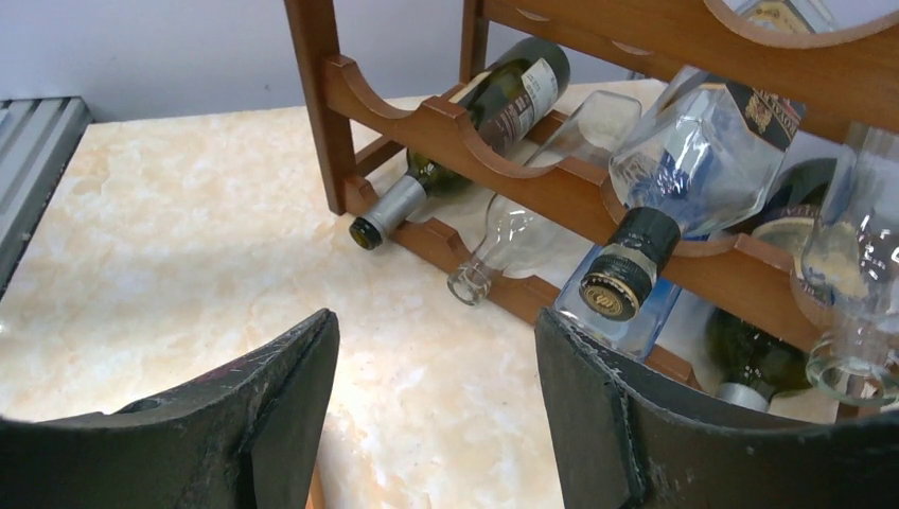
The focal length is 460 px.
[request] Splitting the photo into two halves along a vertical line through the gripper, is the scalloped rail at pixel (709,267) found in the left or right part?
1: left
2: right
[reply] 2
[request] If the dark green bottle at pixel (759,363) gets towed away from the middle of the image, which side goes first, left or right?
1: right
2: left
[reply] 1
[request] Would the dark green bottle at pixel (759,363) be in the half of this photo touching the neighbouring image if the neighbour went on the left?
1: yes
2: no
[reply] 2
